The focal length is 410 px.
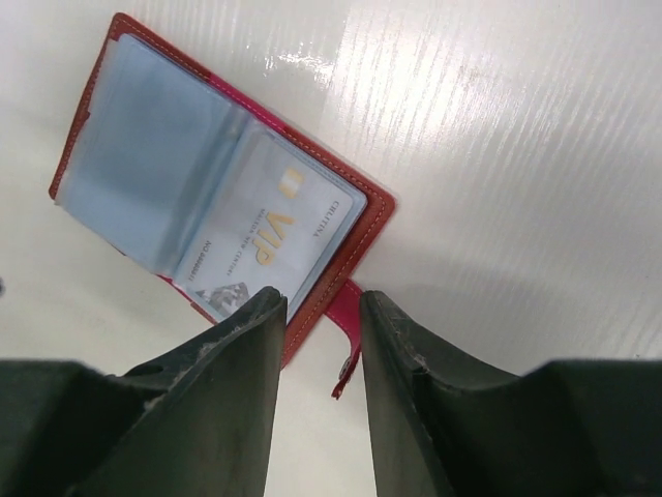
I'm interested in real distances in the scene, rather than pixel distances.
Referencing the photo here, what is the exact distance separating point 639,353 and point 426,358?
0.423 ft

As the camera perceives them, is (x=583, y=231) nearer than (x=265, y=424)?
No

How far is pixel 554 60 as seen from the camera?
141 mm

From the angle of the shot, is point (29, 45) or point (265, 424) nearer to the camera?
point (265, 424)

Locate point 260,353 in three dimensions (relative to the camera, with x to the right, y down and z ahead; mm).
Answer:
(-18, 26, 99)

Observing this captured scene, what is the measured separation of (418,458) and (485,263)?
4.62 inches

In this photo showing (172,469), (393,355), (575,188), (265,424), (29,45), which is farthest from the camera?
(29,45)

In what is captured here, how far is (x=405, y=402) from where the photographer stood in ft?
0.220

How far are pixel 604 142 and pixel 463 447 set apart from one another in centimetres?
14.0

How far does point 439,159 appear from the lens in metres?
0.160

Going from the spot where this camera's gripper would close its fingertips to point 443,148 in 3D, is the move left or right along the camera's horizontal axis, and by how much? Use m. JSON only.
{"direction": "right", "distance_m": 0.047}

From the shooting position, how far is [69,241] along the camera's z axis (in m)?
0.226

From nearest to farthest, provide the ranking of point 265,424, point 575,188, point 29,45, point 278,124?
point 265,424, point 575,188, point 278,124, point 29,45

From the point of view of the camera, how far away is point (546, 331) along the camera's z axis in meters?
0.163

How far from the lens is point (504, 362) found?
6.74 inches

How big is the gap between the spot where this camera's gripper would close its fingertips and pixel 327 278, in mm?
30

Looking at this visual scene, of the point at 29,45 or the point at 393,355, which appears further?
the point at 29,45

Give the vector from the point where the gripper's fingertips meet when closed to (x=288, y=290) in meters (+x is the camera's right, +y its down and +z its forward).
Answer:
(-0.017, 0.001, 0.034)

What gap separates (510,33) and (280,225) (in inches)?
4.54

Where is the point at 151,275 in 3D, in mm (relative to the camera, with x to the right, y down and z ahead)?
(-97, 15, 214)

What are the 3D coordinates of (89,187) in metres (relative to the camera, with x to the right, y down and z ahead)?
(-0.123, -0.030, 0.202)

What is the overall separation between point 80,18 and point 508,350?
0.253m

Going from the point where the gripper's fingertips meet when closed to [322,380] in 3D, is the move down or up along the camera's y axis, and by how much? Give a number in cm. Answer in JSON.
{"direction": "down", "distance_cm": 4.7}

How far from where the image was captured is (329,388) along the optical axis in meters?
0.199

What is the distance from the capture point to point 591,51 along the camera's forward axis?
0.452ft

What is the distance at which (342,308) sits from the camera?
0.602 ft

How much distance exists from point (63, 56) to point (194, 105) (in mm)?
86
